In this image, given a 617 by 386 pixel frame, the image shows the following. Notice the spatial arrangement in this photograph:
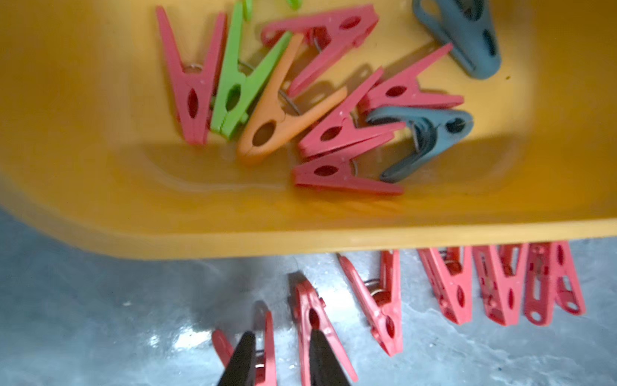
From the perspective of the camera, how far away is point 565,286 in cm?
17.1

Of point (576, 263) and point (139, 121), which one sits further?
point (576, 263)

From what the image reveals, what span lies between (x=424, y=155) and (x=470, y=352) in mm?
118

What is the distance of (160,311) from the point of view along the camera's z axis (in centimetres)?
11.5

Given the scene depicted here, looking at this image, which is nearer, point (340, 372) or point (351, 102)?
point (340, 372)

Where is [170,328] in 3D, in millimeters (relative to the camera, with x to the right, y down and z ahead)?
(-69, 63, 116)

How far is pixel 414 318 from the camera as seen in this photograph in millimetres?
148

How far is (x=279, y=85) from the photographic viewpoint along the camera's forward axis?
0.116 meters

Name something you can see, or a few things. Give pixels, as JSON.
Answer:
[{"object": "storage box", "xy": [211, 243]}]

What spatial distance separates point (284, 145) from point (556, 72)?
148 millimetres

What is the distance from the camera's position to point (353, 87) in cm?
13.4

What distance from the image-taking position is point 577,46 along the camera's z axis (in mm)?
137

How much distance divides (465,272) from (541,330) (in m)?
0.081

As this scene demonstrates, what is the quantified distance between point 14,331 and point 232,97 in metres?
0.141

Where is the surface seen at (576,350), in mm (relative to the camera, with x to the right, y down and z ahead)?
(176, 98, 179)

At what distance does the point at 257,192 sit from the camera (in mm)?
118

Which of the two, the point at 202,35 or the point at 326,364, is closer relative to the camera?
the point at 326,364

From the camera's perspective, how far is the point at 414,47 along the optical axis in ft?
0.472
